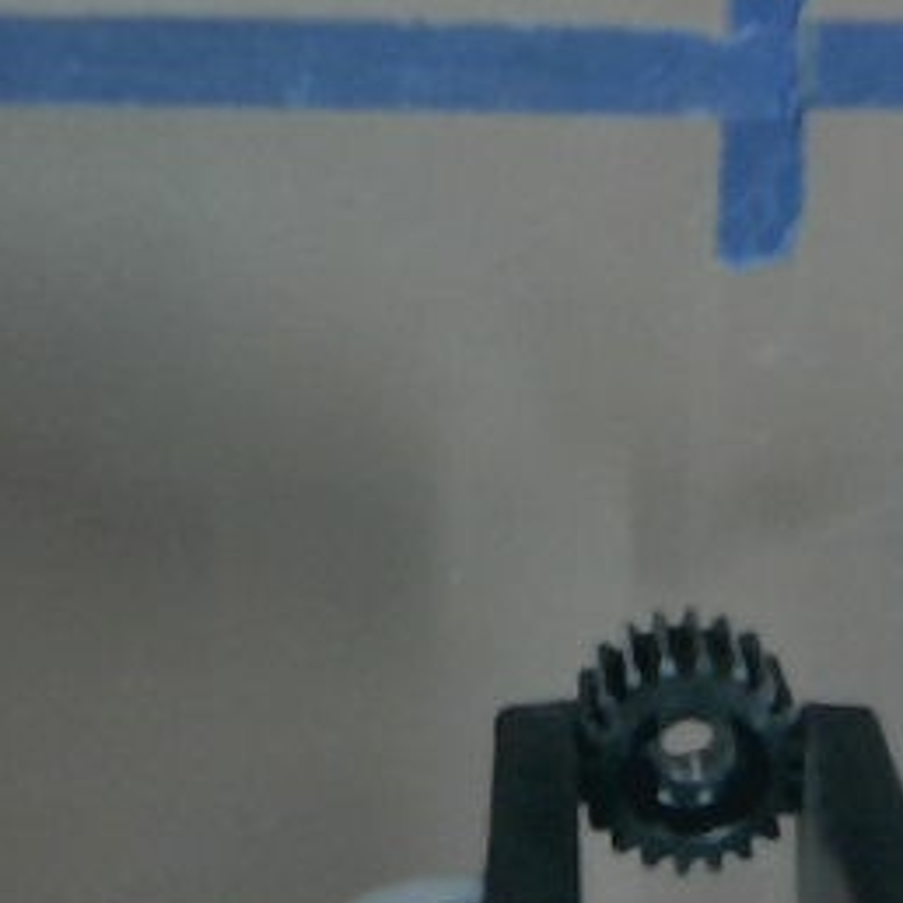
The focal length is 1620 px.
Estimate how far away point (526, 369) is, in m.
0.197
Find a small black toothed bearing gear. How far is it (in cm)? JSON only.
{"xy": [684, 708], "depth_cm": 14.9}
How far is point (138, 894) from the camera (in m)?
0.204
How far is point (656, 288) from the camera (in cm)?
19.7
